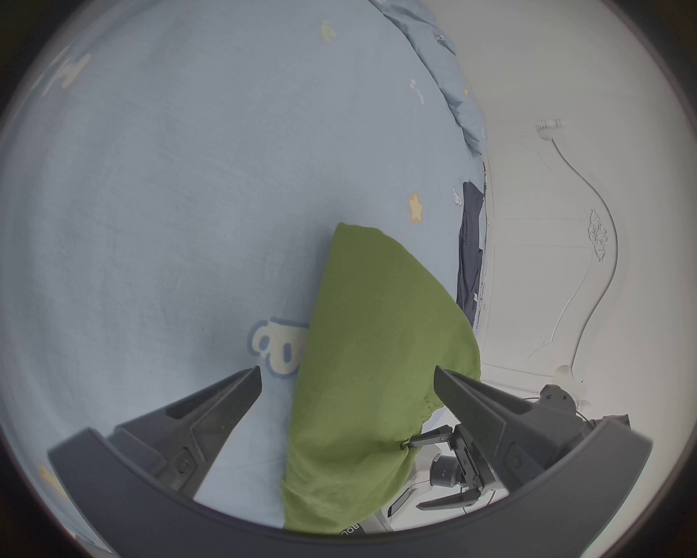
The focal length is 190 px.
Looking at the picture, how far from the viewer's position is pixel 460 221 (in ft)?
1.259

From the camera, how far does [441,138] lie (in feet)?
0.979

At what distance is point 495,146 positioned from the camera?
29.58 inches

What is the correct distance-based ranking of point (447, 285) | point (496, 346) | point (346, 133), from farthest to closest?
1. point (496, 346)
2. point (447, 285)
3. point (346, 133)

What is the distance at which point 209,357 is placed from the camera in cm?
7.5

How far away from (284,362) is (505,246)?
98.4cm

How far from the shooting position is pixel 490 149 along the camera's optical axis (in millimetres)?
775

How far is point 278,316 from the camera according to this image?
4.03 inches

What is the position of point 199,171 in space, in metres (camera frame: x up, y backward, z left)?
(0.050, -0.065, 0.069)

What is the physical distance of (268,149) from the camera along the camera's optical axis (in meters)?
0.088

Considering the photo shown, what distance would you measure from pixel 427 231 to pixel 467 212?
0.280 metres

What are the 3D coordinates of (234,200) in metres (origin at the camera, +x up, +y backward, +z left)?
(0.039, -0.080, 0.056)

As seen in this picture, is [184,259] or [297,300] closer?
[184,259]

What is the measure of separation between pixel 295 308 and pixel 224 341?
1.72 inches

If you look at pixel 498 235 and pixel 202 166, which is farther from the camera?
pixel 498 235

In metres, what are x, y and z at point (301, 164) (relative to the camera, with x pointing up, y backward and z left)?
(0.071, -0.104, 0.029)

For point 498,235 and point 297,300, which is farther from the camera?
point 498,235

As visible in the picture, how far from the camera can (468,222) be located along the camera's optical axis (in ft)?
1.364

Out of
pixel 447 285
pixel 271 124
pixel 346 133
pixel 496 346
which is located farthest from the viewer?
pixel 496 346

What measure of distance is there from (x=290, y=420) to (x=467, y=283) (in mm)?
460

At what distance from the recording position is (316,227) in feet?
0.381

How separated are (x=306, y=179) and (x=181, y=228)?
0.075 metres

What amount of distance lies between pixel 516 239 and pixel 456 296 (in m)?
0.637
